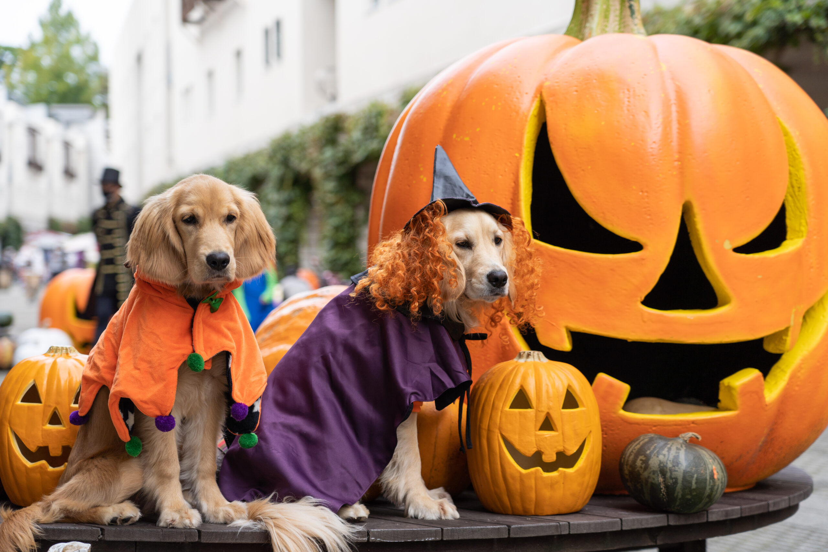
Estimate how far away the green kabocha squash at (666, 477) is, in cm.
240.0
